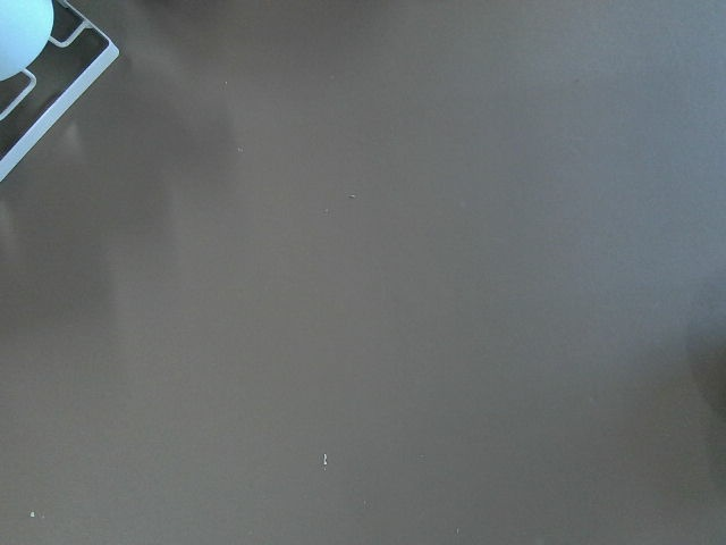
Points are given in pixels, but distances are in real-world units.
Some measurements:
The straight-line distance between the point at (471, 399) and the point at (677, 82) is 30.0 centimetres.
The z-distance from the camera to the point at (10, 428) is 37.2 centimetres.
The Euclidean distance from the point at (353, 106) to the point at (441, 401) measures 23.2 centimetres.
